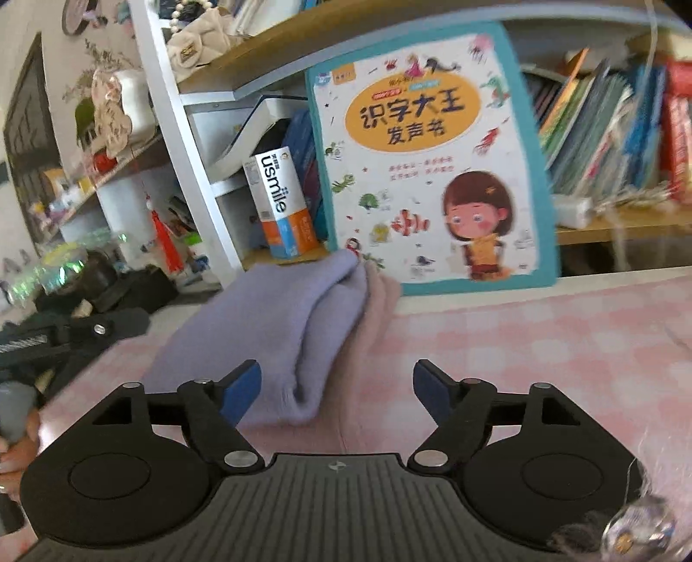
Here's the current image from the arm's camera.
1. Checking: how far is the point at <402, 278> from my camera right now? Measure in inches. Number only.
13.2
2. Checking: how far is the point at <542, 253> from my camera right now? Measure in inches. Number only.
10.4
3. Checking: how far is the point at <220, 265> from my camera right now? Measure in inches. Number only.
17.8
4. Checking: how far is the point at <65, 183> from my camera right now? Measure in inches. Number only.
36.8
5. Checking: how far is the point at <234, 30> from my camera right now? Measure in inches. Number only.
9.3
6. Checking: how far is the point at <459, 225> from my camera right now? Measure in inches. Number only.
11.7
